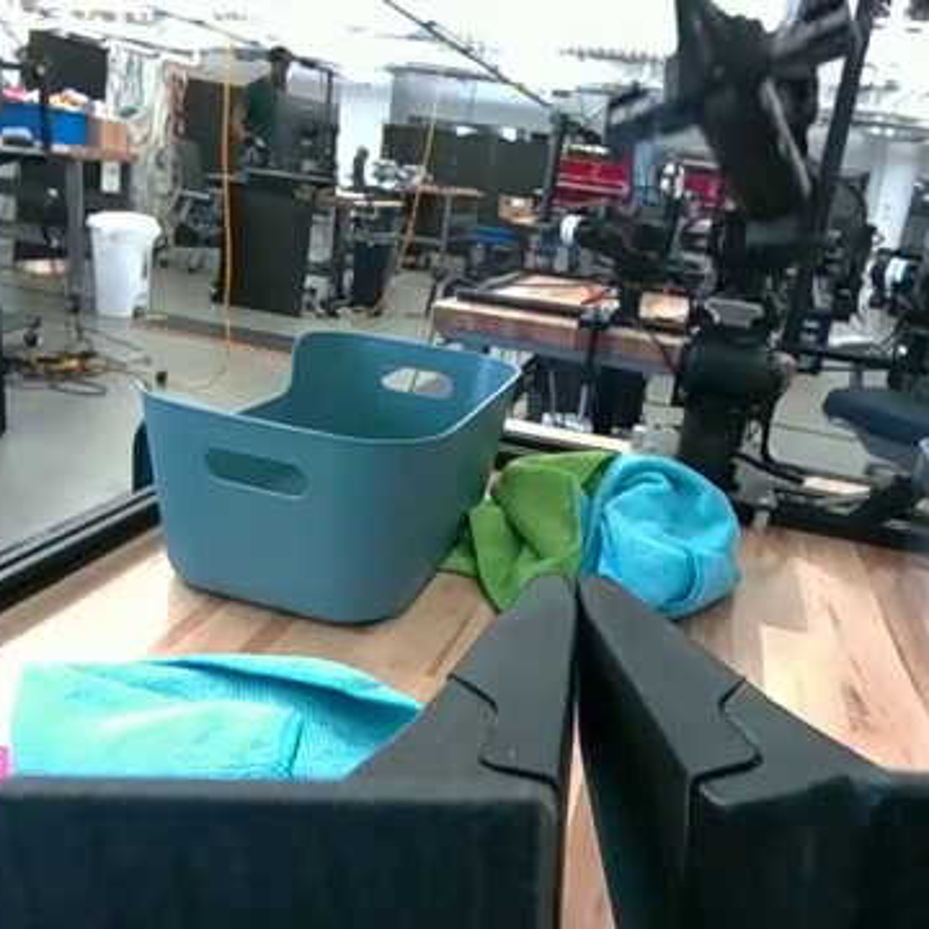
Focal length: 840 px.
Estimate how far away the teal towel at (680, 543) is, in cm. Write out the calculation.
Actual size ≈ 10.8 cm
Edge pixels: (597, 498), (737, 575)
Size in the image = √((737 − 597)² + (575 − 498)²) = 160 px
Depth = focal length × actual size / size in the image = 840 × 10.8 / 160 = 56.7 cm
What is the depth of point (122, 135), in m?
5.220
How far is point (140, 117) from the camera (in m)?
5.299
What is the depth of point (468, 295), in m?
2.000
